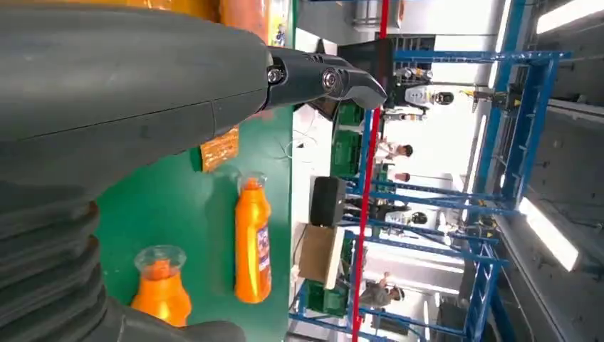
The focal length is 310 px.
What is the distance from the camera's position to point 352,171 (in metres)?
2.58

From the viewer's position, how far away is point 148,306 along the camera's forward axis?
0.40 meters

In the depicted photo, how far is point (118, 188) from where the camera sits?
14.98 inches
